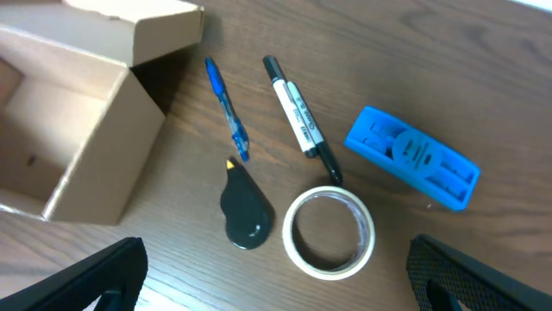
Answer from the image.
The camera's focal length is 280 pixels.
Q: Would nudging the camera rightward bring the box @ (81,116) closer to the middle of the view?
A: no
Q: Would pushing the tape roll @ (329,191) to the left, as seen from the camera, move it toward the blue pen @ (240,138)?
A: yes
